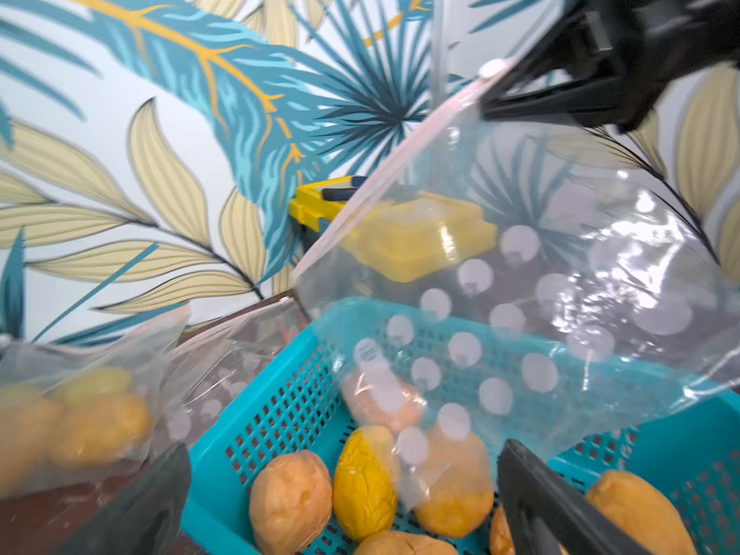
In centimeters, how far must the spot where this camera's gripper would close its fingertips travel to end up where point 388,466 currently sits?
18.8

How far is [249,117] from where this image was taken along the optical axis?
52.5 cm

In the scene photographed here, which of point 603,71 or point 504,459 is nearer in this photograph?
point 504,459

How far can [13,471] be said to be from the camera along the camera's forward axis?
0.903 ft

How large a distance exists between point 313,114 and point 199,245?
1.060 feet

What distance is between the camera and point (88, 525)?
0.060m

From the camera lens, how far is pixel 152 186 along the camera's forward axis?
0.454 meters

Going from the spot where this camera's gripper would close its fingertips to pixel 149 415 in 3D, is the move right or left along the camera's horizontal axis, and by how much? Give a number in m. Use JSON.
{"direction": "left", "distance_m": 0.241}

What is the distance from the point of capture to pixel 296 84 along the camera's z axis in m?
0.566

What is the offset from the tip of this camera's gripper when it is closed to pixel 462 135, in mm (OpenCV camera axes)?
(77, -151, 148)

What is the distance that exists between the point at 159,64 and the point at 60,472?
491 millimetres

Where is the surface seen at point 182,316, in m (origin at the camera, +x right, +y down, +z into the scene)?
(-0.279, 0.054, 0.439)

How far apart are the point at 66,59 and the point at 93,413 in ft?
1.327

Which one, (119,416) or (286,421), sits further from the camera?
(119,416)

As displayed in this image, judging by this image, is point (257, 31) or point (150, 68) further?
point (257, 31)

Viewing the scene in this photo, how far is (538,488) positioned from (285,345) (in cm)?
41.0

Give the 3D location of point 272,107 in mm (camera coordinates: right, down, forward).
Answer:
(-178, -288, 548)

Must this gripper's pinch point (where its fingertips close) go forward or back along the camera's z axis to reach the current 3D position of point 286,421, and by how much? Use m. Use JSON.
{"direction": "forward", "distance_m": 0.194}

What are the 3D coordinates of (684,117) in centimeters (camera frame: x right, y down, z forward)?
(47.4, -22.9, 51.6)

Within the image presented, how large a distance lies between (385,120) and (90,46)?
0.538 m

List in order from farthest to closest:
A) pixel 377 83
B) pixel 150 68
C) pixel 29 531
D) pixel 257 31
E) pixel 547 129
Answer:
pixel 377 83 → pixel 257 31 → pixel 150 68 → pixel 29 531 → pixel 547 129

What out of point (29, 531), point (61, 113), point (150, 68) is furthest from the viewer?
point (150, 68)

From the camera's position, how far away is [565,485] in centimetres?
7.9

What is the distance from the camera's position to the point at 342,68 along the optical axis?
2.037 ft

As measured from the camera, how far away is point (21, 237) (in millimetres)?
368

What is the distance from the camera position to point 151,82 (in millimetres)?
419

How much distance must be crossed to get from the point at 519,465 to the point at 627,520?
210 mm
